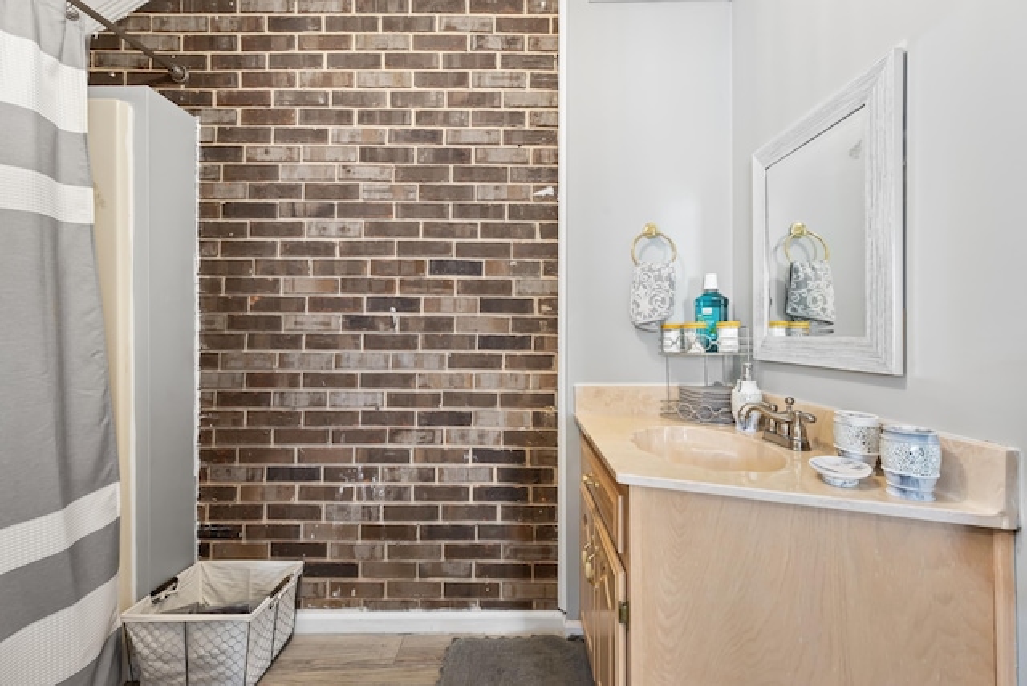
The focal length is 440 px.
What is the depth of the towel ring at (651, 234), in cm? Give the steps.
Opposite edges: (630, 249), (677, 249)
Real size: about 17.8 cm
Size in pixels = 677 - 630 = 47 px
Distance = focal length * real size / size in pixels = 440 * 17.8 / 47 = 166.6 cm
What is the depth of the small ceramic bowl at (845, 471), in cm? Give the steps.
Opposite edges: (808, 462), (871, 474)
Real size: about 12.6 cm
Size in pixels = sqrt((871 - 808)^2 + (474 - 462)^2) = 64 px
Distance = focal length * real size / size in pixels = 440 * 12.6 / 64 = 86.6 cm
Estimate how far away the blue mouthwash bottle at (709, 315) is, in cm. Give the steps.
Opposite edges: (711, 272), (711, 352)
Real size: about 28.5 cm
Size in pixels = 352 - 272 = 80 px
Distance = focal length * real size / size in pixels = 440 * 28.5 / 80 = 156.8 cm
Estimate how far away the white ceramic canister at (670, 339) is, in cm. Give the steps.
Opposite edges: (671, 322), (671, 353)
Real size: about 11.3 cm
Size in pixels = 353 - 322 = 31 px
Distance = focal length * real size / size in pixels = 440 * 11.3 / 31 = 160.4 cm
